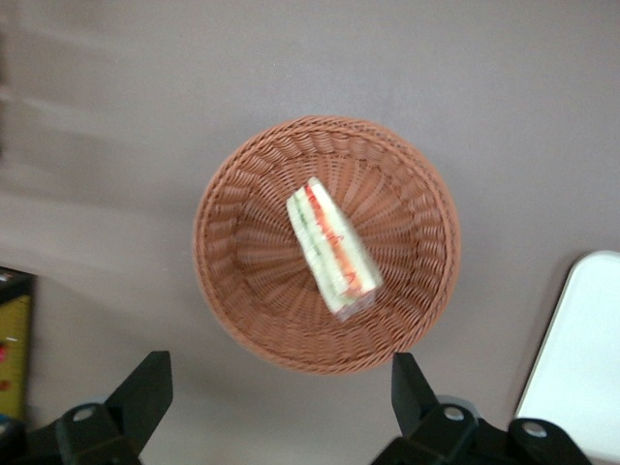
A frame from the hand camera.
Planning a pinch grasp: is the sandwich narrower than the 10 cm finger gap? yes
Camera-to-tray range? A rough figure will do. about 48 cm
